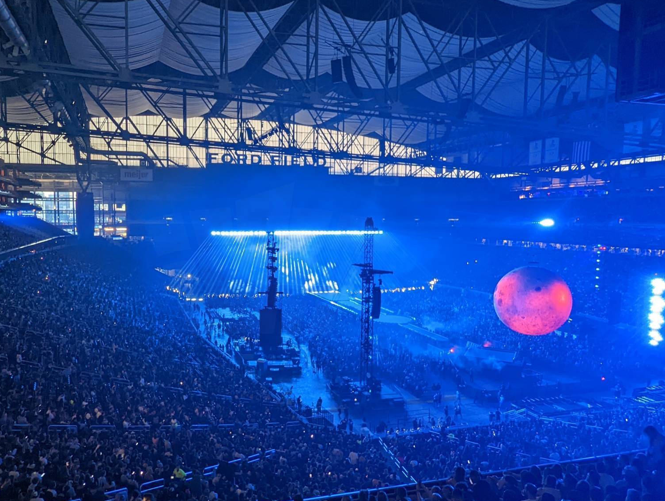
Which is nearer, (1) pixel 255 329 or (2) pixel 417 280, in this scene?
(1) pixel 255 329

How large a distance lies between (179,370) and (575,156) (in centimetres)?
1937

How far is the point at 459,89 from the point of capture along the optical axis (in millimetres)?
14371

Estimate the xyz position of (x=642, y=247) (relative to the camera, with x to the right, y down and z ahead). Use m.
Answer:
(12.12, -0.10, 22.73)

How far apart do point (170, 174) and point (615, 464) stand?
1586 centimetres

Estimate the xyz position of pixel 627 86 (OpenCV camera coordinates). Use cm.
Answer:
(311, -176, 615)

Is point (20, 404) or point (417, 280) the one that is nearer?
point (20, 404)

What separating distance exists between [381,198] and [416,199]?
1534mm

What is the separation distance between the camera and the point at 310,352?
22811 millimetres

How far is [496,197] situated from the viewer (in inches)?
919

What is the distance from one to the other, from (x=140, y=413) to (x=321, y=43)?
10.8m

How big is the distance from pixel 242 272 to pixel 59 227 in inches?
655

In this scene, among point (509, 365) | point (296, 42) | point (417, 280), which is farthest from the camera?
point (417, 280)

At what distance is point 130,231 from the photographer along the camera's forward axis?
95.2 feet

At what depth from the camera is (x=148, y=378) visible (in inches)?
542

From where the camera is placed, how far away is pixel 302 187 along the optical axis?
18853 mm

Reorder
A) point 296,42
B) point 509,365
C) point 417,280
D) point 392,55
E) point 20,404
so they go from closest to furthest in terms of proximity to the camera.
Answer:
point 20,404 → point 392,55 → point 296,42 → point 509,365 → point 417,280

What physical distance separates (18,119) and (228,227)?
15.9 metres

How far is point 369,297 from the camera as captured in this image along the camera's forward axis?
65.1ft

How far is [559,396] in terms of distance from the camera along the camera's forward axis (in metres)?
18.9

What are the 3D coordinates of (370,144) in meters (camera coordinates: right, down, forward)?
(2.19, -6.58, 33.30)

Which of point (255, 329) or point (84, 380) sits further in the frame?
point (255, 329)

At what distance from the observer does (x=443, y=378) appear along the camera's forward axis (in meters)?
20.6
